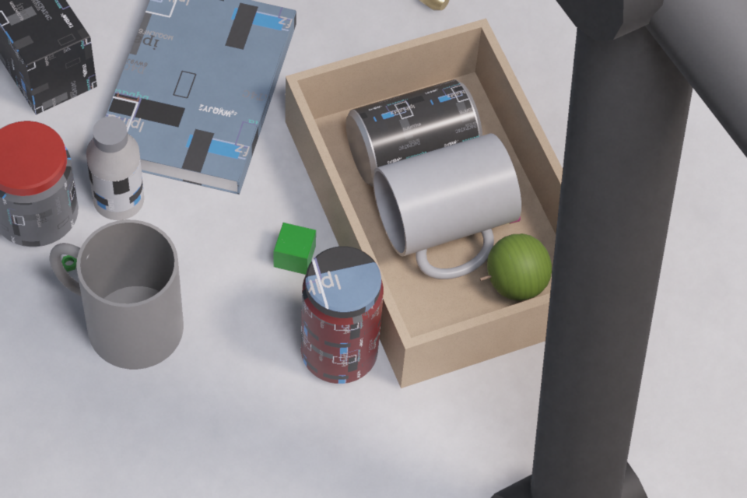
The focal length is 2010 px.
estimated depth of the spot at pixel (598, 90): 1.15m
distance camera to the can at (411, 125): 1.82m
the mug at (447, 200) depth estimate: 1.76m
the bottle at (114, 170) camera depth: 1.78m
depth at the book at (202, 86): 1.90m
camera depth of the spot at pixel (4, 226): 1.81m
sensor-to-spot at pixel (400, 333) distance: 1.71m
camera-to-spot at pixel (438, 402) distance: 1.77m
